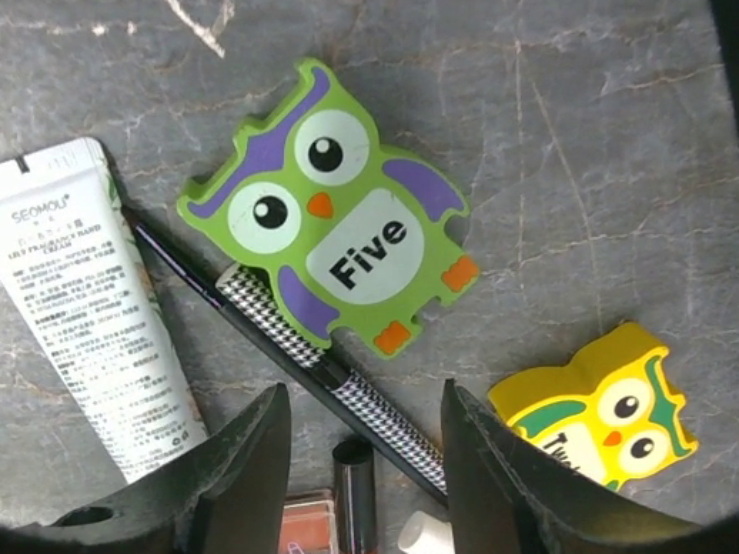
### Is the fingertip distance to the white tube at pixel (36, 204) shorter than 0.22 m? Answer yes or no.
yes

